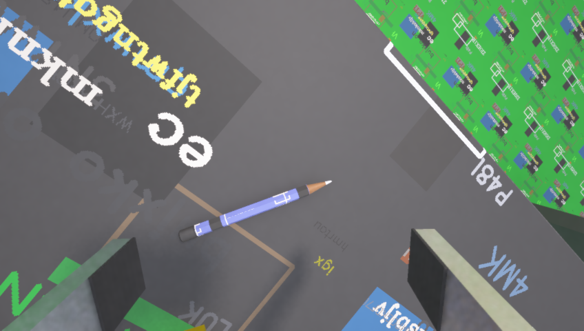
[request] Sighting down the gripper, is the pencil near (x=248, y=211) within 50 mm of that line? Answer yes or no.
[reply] Yes
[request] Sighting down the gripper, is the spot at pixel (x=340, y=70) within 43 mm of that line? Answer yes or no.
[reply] No
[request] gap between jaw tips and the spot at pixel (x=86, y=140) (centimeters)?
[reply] 13.4
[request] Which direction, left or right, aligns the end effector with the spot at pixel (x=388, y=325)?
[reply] right
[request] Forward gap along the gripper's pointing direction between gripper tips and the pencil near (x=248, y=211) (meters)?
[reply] 0.076
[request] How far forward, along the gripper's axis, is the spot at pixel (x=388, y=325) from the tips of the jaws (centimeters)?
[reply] 9.9
